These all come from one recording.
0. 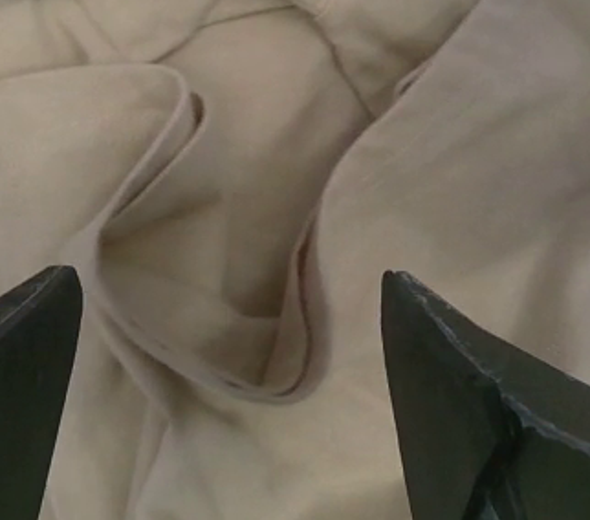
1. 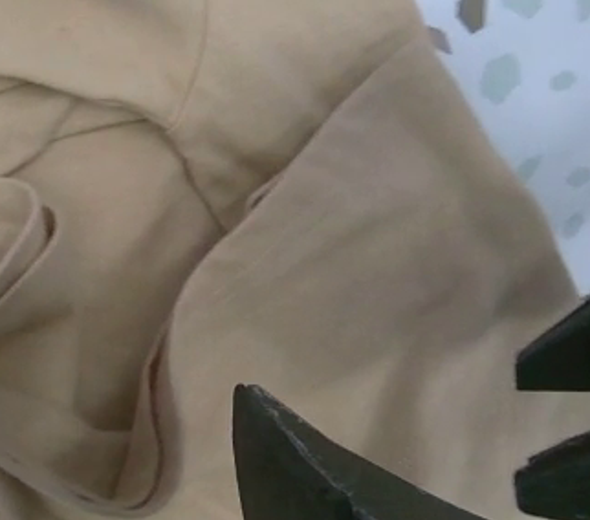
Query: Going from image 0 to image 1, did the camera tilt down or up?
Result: Up.
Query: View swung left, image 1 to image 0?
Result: Yes.
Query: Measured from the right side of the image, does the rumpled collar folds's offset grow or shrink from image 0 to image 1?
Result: Grow.
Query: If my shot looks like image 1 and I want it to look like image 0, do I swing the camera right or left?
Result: Left.
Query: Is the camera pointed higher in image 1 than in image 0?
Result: Yes.
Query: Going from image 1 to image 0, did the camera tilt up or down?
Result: Down.
